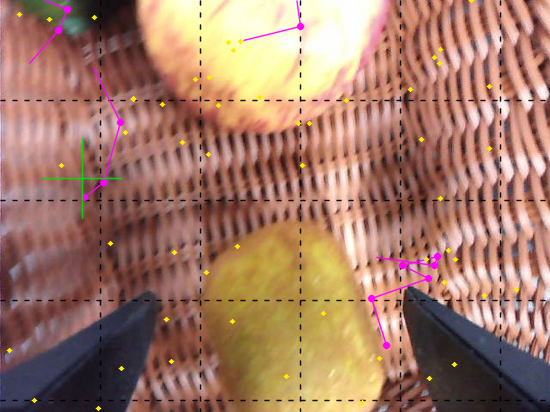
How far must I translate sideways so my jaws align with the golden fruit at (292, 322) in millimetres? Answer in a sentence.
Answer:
In the left-right direction, the golden fruit at (292, 322) is displaced from the claw by 2 mm to the right.
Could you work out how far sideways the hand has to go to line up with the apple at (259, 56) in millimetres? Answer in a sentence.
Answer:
Compared with the fingertips, the apple at (259, 56) sits off to the side by 6 mm to the left.
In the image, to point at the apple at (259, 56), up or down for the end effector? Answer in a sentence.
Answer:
In the camera picture, the jaws need to travel toward the apple at (259, 56) by going up.
